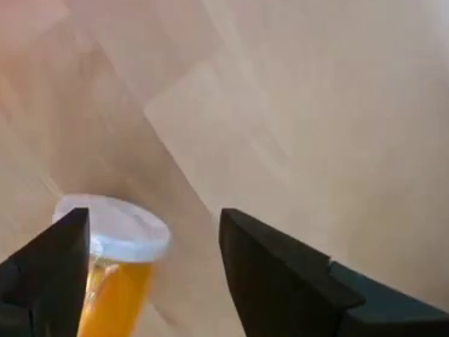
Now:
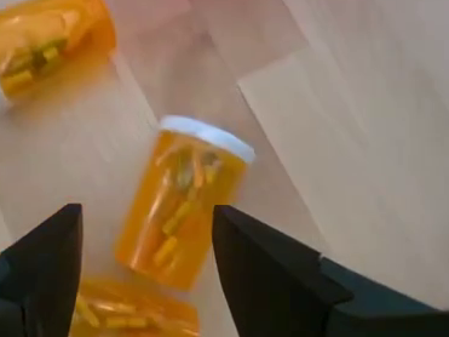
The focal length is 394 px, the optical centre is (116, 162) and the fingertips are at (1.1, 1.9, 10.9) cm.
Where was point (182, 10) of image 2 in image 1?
[57, 20]
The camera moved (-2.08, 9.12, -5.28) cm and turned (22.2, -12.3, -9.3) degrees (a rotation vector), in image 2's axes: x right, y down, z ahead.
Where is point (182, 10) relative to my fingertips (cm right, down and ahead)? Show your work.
Match in image 1: (57, 20)
Lens distortion: small
Without the rotation = (57, 20) rotated by (-22.2, 12.3, 9.3) degrees = (154, 178)
Parallax in y = 178 − 10 = 168 px
Pixels from centre = 178 − 162 = 16 px
Depth = (focal length × move down − pixels from centre × move ahead) ÷ parallax = (394 × 9.12 − 16 × (-5.28)) ÷ 168 = (3593.28 − (-84.48)) ÷ 168 = 3677.76 ÷ 168 = 21.9 cm
Right of the camera = (x − centre x) × depth ÷ focal length = (182 − 116) × 21.9 ÷ 394 = 3.7 cm
Down from the camera = (y − centre y) × depth ÷ focal length = (10 − 162) × 21.9 ÷ 394 = -8.4 cm
Offset = (right, down, depth) − fingertips = (3.7, -8.4, 21.9) − (1.1, 1.9, 10.9) = (2.6, -10.3, 11.0) cm
If I closed now, would that point be between the fingertips? no
